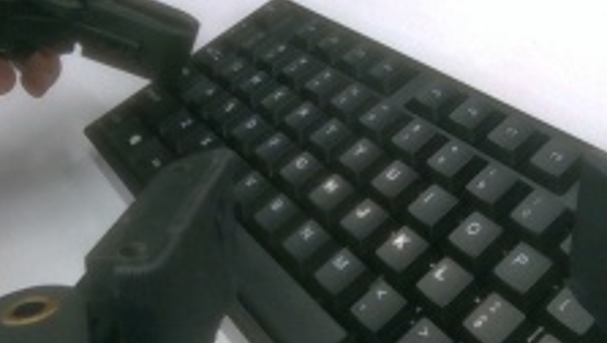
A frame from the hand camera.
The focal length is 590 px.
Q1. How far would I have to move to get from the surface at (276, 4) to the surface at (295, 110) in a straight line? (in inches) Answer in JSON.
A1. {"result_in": 3.6}

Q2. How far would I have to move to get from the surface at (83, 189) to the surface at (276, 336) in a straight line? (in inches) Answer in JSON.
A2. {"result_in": 5.8}

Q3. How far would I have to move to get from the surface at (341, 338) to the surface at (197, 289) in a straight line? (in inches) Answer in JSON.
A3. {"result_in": 4.0}

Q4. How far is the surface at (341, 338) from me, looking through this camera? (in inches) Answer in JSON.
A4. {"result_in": 7.0}

